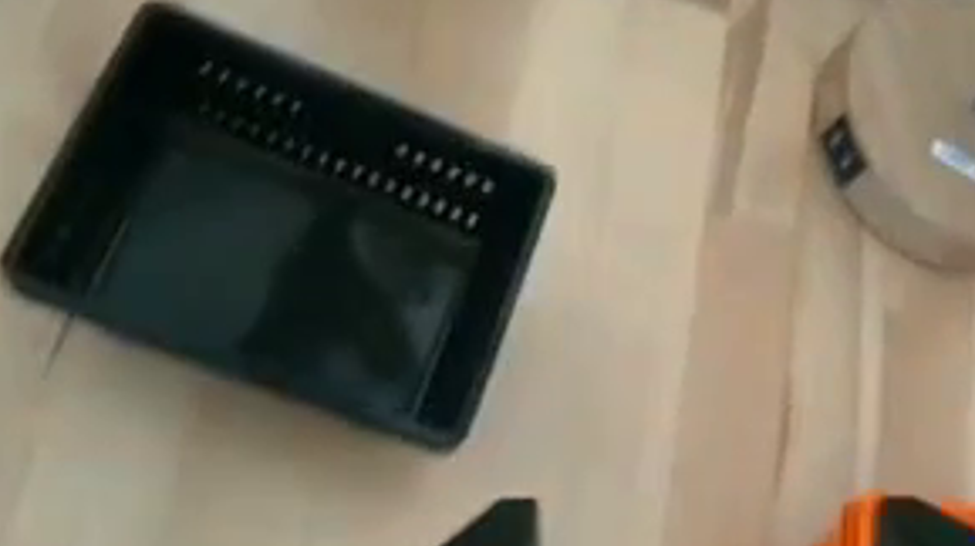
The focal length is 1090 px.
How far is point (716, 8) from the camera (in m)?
0.54
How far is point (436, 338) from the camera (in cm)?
44.2
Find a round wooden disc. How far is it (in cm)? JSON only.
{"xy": [936, 176], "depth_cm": 51.1}
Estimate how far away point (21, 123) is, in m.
0.42
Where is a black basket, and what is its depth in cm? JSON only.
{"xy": [274, 227], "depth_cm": 43.2}
